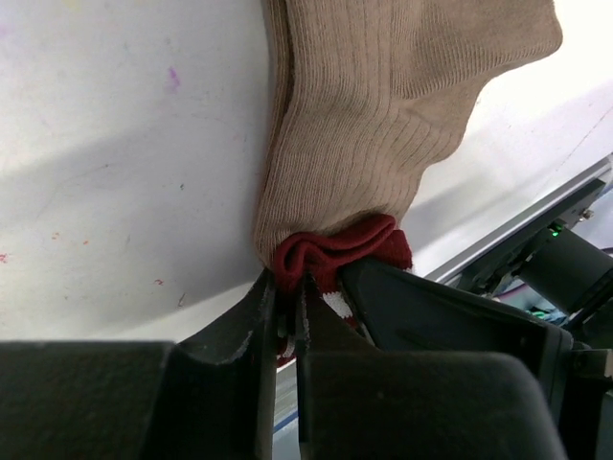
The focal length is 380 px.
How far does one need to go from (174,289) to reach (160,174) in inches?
1.84

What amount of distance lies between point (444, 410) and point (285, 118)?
9.0 cm

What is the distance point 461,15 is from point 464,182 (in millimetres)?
103

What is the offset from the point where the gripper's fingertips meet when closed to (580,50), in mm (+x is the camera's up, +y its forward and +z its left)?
(108, 35, -143)

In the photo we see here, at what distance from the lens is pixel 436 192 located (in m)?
0.193

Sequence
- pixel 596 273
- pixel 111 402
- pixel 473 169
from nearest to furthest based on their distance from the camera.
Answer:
1. pixel 111 402
2. pixel 473 169
3. pixel 596 273

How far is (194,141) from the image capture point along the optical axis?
0.096m

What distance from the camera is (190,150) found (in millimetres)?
97

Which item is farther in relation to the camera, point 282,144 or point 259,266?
point 259,266

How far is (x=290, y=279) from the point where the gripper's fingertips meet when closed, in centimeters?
1.5

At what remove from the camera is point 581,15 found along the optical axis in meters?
0.164

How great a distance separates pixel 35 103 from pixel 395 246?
5.25 inches

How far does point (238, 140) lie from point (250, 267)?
56mm

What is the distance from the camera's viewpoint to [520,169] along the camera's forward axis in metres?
0.241

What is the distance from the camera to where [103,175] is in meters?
0.088

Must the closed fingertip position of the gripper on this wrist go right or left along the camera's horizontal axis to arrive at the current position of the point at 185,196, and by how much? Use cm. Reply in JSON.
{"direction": "left", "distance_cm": 2.8}

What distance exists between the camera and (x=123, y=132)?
0.084 meters

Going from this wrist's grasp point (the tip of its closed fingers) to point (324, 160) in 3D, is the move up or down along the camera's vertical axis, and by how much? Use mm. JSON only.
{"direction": "up", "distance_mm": 41}

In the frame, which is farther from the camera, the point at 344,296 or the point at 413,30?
the point at 344,296

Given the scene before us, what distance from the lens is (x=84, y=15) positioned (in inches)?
2.65

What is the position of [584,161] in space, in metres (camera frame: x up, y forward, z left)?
(0.061, 0.318, -0.240)

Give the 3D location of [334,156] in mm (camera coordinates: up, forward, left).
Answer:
(25, 123, -10)

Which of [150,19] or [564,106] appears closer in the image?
[150,19]

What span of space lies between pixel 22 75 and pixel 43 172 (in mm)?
21

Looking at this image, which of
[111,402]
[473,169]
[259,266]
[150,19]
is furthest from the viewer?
[473,169]

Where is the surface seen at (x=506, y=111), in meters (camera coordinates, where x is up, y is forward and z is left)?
(0.059, 0.181, -0.098)

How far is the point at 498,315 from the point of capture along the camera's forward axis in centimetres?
14.3
